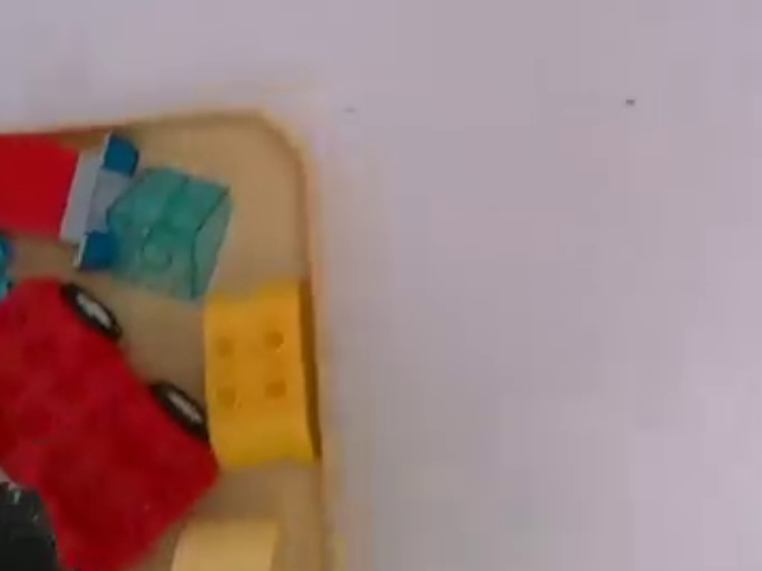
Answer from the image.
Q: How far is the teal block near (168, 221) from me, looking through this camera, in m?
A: 0.297
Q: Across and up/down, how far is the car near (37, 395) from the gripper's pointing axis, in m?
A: left 0.136; down 0.094
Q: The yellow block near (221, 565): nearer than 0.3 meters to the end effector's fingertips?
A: yes
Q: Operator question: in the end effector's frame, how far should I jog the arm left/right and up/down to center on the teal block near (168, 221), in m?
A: left 0.101; down 0.054
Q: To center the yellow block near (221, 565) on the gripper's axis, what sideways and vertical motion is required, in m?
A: left 0.073; down 0.139
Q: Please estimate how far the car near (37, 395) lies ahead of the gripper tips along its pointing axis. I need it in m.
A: 0.149
